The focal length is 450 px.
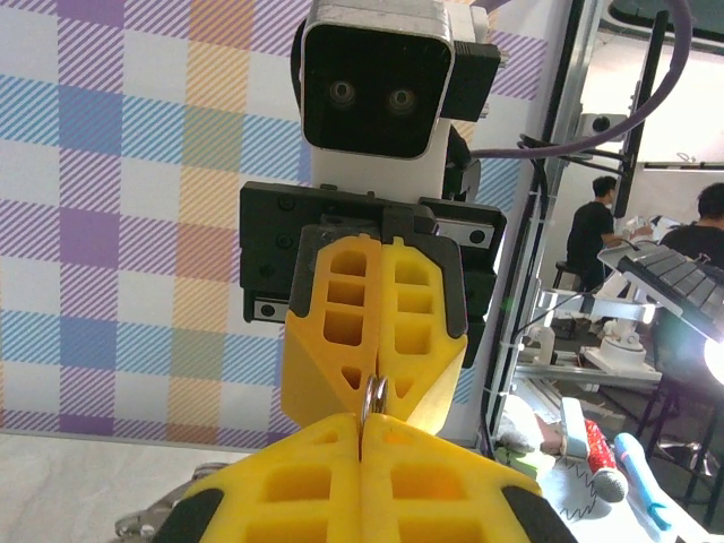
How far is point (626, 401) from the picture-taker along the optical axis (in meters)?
2.628

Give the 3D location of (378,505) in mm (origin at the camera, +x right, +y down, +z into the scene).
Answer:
(3, 32, 61)

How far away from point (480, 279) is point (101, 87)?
67.7cm

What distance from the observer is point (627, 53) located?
3628 mm

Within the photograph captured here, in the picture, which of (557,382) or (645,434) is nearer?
(557,382)

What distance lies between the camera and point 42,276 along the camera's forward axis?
69.7 centimetres

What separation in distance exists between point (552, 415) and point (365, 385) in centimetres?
100.1

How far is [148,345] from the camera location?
2.418 feet

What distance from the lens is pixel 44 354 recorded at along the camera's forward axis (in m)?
0.727

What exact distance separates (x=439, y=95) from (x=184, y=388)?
0.745 m

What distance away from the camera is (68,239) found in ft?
2.252

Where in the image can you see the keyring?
[371, 397]

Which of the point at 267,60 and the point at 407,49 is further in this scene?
the point at 267,60

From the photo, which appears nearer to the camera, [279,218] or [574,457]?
[279,218]

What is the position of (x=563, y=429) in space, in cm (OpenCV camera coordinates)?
(40.2, 30.2, 85.1)

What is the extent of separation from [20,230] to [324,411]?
768 millimetres

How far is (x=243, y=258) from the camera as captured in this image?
0.167 metres

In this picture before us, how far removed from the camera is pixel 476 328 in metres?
0.181
